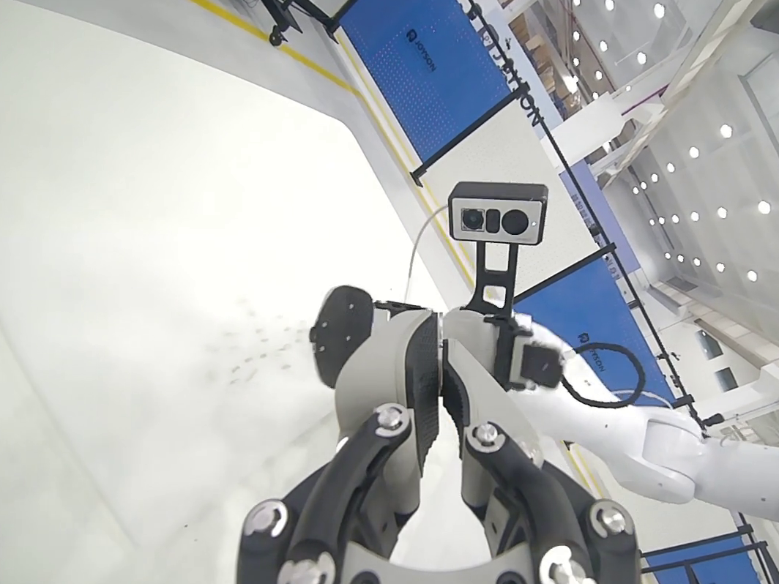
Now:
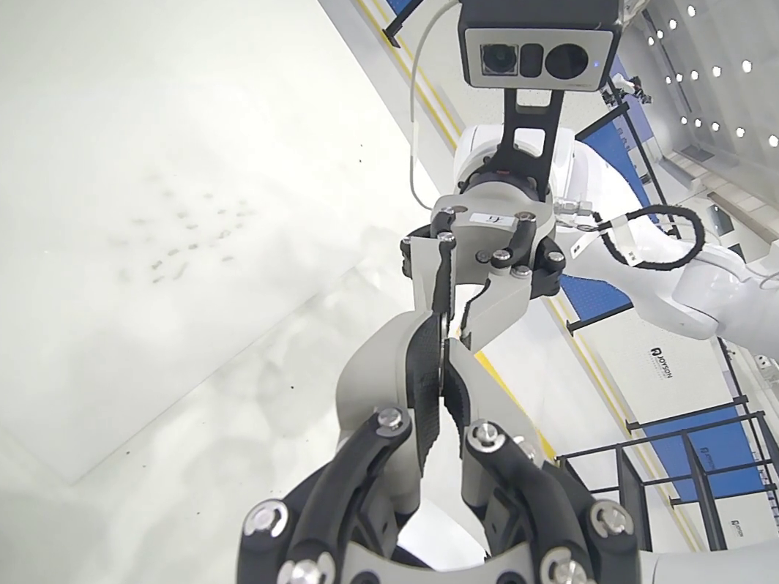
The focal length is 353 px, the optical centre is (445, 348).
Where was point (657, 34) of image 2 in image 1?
[641, 185]
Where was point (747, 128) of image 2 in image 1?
[727, 264]
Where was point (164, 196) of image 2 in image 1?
[249, 315]
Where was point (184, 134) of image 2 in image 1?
[268, 268]
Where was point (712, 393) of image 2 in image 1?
[717, 519]
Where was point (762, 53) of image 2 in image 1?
[736, 202]
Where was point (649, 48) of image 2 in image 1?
[634, 196]
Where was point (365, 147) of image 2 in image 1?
[396, 278]
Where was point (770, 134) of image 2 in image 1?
[749, 269]
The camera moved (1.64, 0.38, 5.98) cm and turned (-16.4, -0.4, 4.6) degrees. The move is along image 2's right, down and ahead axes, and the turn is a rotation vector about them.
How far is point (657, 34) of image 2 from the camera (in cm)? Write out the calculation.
Same point in image 1: (641, 185)
Lens distortion: too large to triangulate
Depth ≈ 518.8 cm
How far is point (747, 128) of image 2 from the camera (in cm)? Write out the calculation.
Same point in image 1: (727, 264)
Lens distortion: too large to triangulate
Depth ≈ 513.6 cm
